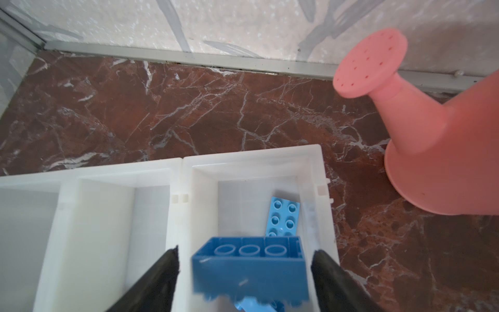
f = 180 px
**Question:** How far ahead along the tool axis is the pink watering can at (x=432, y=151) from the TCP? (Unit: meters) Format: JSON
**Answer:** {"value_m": 0.063}

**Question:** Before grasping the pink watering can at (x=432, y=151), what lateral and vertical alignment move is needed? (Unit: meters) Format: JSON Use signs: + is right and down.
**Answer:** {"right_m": 0.152, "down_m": -0.029}

